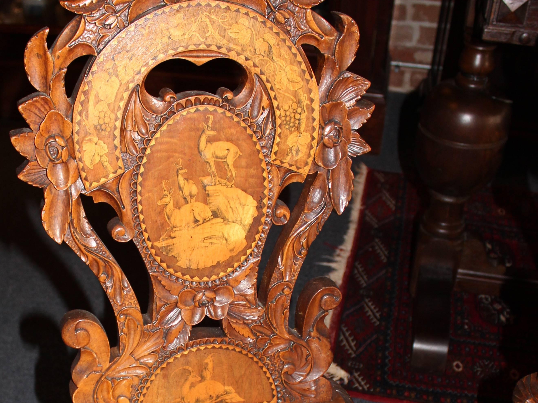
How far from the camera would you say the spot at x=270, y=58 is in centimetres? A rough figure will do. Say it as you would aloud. one hundred twenty-eight centimetres
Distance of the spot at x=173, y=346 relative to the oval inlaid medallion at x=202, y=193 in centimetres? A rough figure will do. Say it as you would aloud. seventeen centimetres
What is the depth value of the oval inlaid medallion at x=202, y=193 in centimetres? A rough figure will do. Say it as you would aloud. one hundred thirty-three centimetres
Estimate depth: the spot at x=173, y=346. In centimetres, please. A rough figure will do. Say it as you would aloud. one hundred forty centimetres
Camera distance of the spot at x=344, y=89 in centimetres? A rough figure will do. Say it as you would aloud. one hundred thirty centimetres
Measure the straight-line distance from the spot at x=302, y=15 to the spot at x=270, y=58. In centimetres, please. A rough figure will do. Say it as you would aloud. five centimetres
